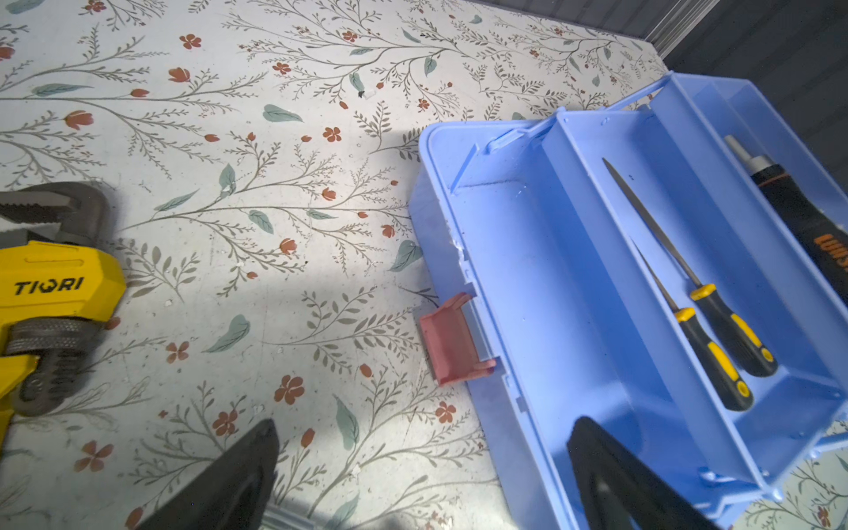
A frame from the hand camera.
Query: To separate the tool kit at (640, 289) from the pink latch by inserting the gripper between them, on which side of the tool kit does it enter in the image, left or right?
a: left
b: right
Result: a
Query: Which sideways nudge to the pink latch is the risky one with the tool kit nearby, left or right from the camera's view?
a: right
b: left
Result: a
